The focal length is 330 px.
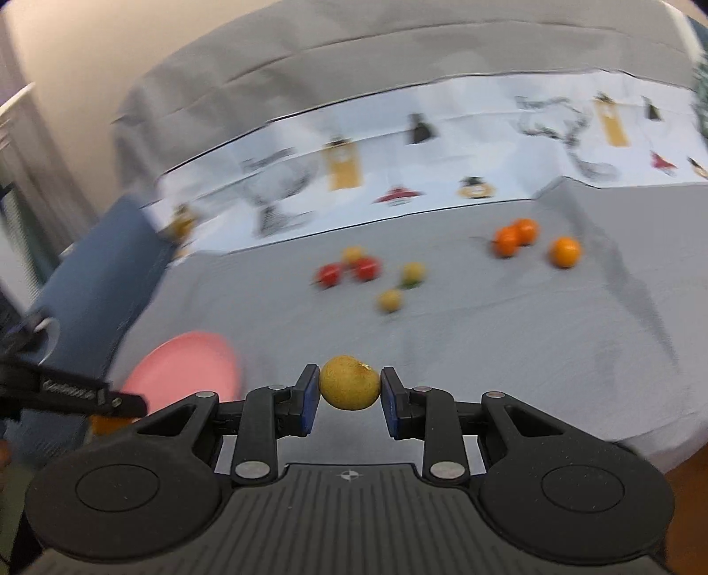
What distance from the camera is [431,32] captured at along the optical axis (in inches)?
19.58

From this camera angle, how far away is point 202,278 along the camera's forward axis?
549mm

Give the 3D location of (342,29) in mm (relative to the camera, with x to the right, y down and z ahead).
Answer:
(-19, -530, 501)

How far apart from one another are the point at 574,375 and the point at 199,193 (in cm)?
75.9

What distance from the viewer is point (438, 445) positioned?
0.220ft

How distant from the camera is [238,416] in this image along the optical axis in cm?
8.7

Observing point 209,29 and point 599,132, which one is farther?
point 209,29

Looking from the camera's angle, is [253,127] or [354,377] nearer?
[354,377]

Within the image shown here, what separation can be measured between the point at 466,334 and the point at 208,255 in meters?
0.49

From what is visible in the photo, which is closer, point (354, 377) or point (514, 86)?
point (354, 377)

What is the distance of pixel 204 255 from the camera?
23.56 inches

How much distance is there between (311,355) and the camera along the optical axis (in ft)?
1.21

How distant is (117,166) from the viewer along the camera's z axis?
636mm

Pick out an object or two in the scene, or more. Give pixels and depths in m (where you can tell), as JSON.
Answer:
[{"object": "grey cloth", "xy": [508, 335], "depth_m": 0.312}, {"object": "blue cushion", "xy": [97, 274], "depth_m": 0.446}, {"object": "yellow-green fruit", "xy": [349, 388], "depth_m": 0.126}, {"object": "white printed band", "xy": [398, 163]}, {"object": "pink plate", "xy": [186, 367], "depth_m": 0.393}, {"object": "single orange fruit", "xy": [564, 252], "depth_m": 0.340}]

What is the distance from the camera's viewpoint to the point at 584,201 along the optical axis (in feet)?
1.28

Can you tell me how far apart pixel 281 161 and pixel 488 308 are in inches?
19.99

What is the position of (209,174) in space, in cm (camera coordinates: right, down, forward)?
(-31.5, -26.9, 65.2)

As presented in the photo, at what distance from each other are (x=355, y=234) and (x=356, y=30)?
43.0cm
